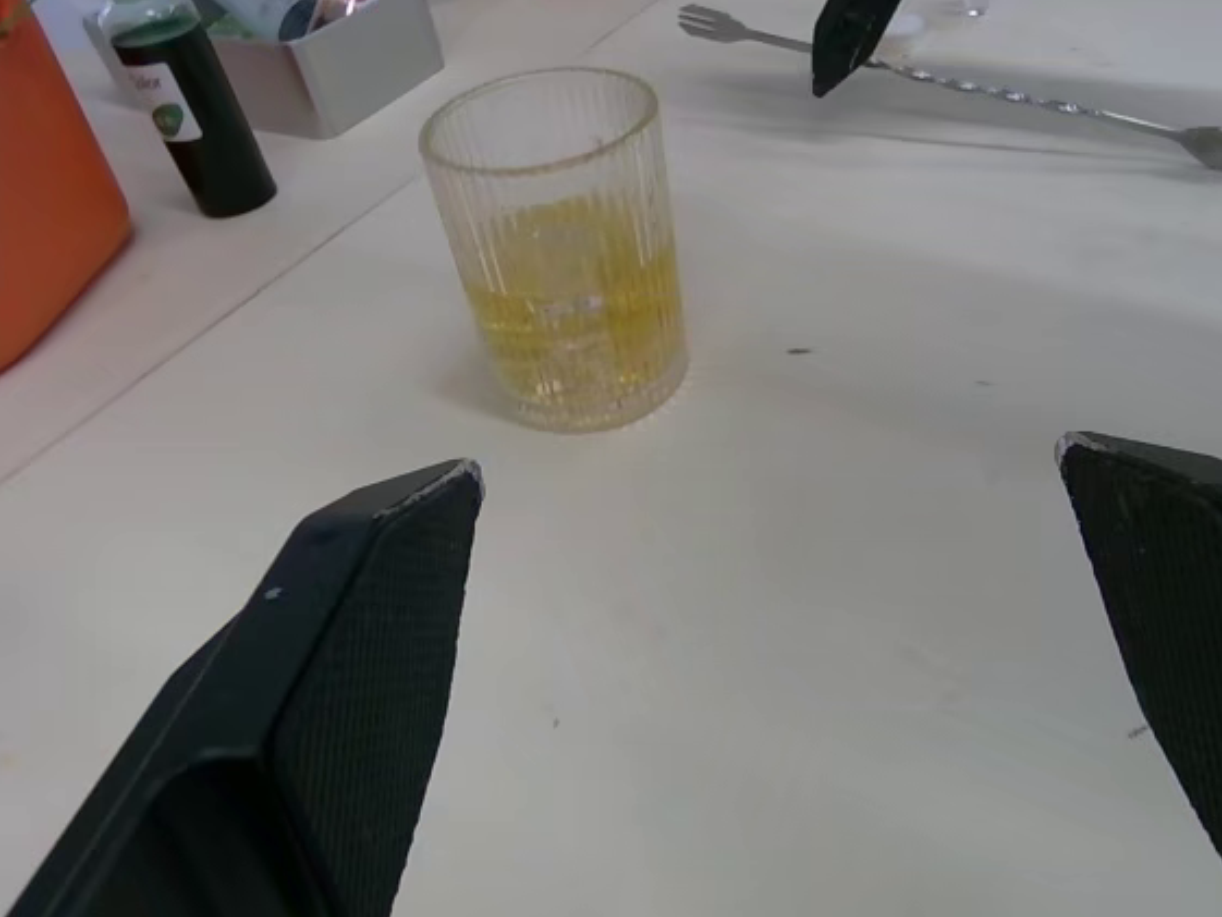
Q1. Compute the depth of the juice at pixel column 573, row 286 in camera coordinates.
A) 0.351 metres B) 0.241 metres C) 0.742 metres D) 0.510 metres
A1. B)

Q2. Measure the width of the juice at pixel column 573, row 286 from the image.
A) 0.100 metres B) 0.037 metres C) 0.022 metres D) 0.061 metres
A2. D)

